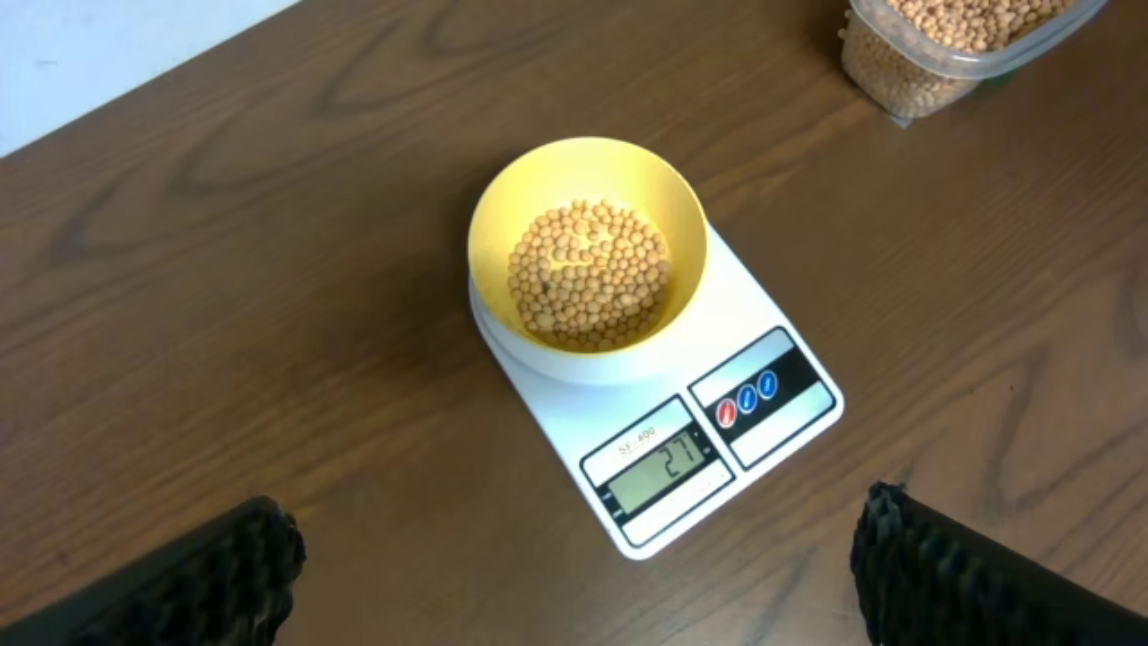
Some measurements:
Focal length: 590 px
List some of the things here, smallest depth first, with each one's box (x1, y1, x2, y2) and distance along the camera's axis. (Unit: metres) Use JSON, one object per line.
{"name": "yellow bowl", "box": [468, 138, 709, 355], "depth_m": 0.322}
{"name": "white digital kitchen scale", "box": [470, 228, 845, 560], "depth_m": 0.327}
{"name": "clear plastic container", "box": [841, 0, 1107, 118], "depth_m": 0.367}

